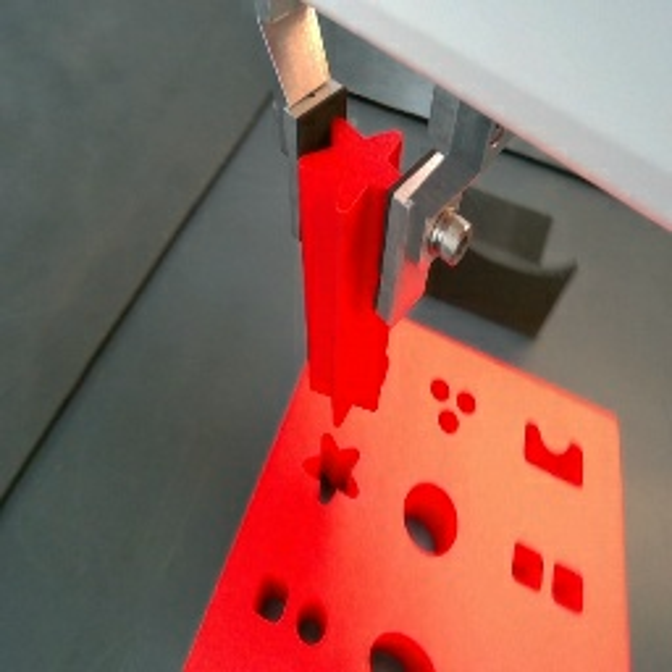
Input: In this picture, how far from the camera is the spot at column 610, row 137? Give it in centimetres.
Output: Around 6.1 centimetres
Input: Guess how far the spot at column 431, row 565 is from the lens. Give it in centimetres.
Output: Around 24.7 centimetres
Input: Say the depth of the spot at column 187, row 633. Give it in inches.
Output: Around 10.3 inches
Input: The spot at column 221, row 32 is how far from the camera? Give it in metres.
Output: Around 0.488 metres
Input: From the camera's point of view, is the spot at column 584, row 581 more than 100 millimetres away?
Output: Yes
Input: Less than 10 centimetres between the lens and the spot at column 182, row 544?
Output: No
